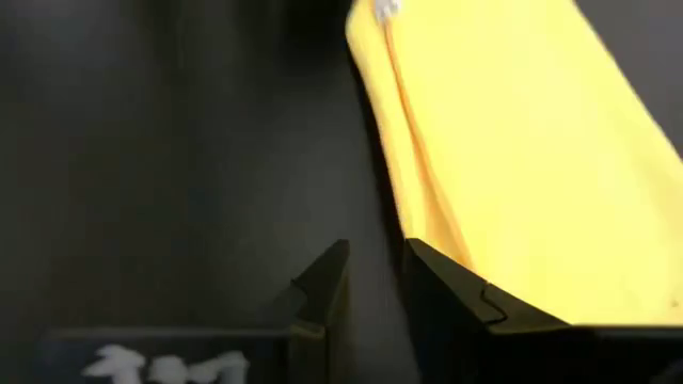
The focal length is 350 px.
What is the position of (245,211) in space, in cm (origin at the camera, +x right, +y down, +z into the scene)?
(-4.8, 0.9, 17.0)

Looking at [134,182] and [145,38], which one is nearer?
[134,182]

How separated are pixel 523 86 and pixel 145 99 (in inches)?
9.07

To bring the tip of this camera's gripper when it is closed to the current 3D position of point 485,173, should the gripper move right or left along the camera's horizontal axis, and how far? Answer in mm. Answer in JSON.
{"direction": "right", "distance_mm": 70}

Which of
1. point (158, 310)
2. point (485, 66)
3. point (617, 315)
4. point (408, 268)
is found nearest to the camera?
point (408, 268)

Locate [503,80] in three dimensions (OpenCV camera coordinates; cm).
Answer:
(10.5, -7.4, 22.6)

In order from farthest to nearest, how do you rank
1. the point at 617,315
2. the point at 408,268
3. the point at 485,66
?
the point at 485,66
the point at 617,315
the point at 408,268

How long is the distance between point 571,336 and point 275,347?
33 millimetres

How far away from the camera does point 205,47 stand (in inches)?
8.22

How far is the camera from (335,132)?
0.20 m

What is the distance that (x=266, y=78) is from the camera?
0.681 ft

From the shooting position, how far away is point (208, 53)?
0.680ft

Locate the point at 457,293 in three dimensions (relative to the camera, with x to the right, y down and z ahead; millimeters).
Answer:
(23, 20, 69)

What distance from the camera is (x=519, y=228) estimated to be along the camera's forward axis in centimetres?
18.8

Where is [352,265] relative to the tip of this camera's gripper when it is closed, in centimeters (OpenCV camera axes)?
(-0.6, 1.6, 5.9)

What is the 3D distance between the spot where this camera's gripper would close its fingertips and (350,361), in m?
0.07

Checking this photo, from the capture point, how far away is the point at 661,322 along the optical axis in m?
0.18

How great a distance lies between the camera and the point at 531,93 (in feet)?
0.75

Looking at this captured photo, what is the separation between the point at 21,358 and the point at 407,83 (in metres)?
0.22

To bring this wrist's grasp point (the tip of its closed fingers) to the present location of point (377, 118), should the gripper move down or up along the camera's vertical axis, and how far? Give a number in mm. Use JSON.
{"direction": "up", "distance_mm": 61}

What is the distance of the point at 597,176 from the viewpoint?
0.21 m

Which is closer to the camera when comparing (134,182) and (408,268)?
(408,268)

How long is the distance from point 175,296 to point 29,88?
0.447ft

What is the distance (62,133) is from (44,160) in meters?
0.02

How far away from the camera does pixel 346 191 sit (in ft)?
0.61

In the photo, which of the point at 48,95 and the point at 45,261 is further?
the point at 48,95

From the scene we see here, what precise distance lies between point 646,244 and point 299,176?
202 millimetres
